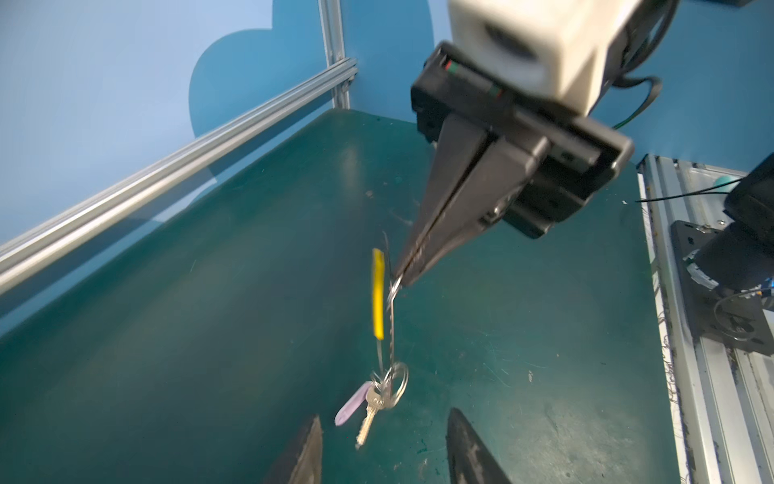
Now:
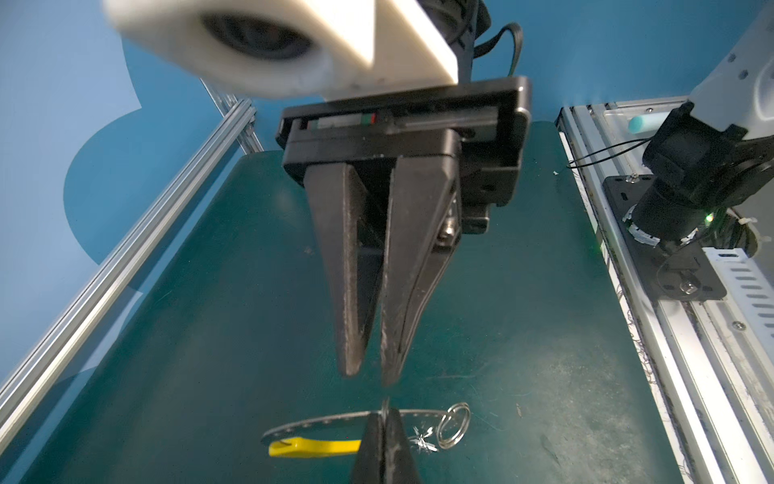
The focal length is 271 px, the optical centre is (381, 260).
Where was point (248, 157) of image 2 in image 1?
[335, 110]
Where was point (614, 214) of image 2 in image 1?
[674, 253]
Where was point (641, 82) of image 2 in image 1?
[737, 149]
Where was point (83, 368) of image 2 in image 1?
[154, 217]
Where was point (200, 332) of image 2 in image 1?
[257, 223]
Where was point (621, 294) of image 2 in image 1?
[662, 320]
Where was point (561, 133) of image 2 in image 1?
[640, 175]
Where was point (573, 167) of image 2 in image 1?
[644, 205]
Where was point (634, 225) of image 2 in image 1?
[694, 265]
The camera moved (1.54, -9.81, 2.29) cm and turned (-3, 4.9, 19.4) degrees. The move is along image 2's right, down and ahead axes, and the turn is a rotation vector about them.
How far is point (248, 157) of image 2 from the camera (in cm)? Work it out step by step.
Match in image 1: (335, 110)
Lens distortion: small, but non-square pixels can throw off triangulation
Estimated depth ≈ 63.4 cm
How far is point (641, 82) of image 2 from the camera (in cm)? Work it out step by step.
Match in image 1: (737, 149)
Lens distortion: small, but non-square pixels can throw off triangulation
Estimated depth ≈ 47.8 cm
